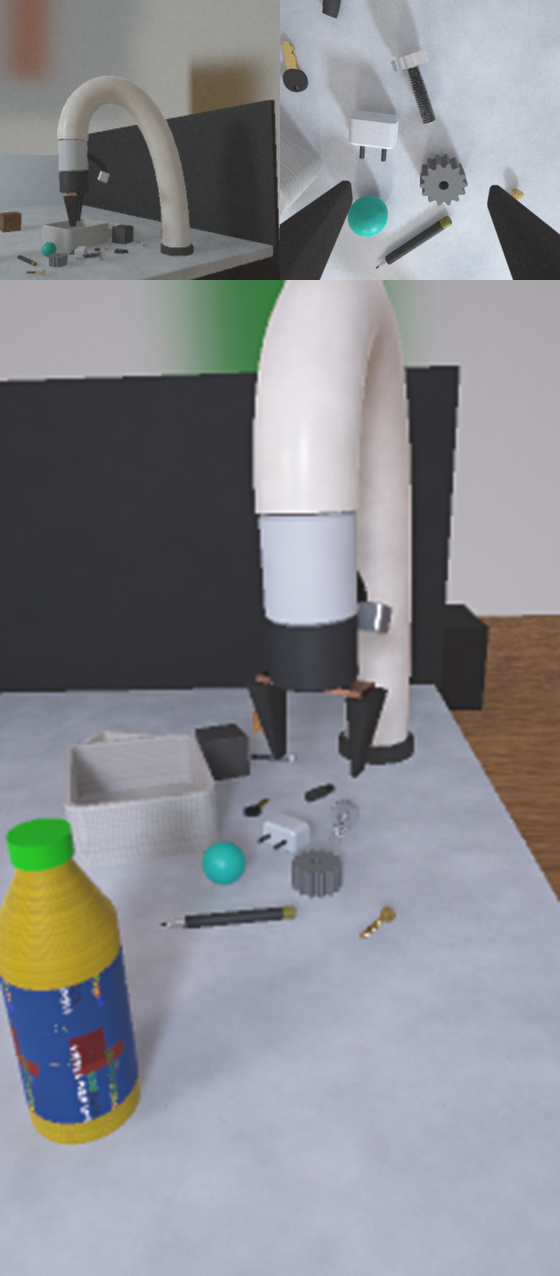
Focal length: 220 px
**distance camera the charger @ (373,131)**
I'd estimate 17.5 centimeters.

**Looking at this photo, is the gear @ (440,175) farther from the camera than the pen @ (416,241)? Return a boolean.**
False

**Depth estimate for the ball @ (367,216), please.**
I'd say 19.0 centimeters.

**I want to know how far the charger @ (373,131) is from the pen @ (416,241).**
approx 12.9 centimeters

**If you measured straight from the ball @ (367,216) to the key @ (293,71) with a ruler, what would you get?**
13.5 centimeters

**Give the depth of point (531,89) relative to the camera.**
The depth is 18.5 centimeters.

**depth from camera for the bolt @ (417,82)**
Close to 16.6 centimeters.

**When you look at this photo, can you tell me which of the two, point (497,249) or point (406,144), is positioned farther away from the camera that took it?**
The more distant is point (497,249).

